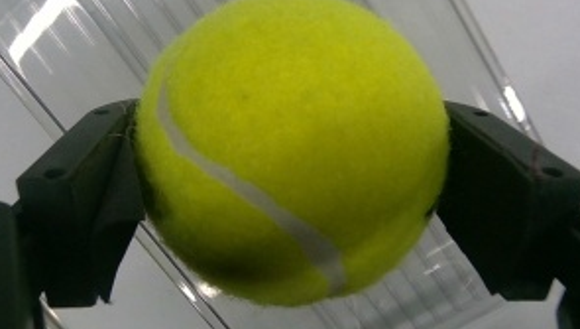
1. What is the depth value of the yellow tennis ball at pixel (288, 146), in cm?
Looks like 6.5 centimeters.
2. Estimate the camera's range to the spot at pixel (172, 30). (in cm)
Close to 16.8 centimeters.
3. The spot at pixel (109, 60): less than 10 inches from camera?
yes
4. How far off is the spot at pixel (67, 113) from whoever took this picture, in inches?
Depth: 6.9 inches.
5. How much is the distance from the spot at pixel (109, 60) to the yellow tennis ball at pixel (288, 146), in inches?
I get 5.3 inches.
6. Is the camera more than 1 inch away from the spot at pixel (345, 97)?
yes
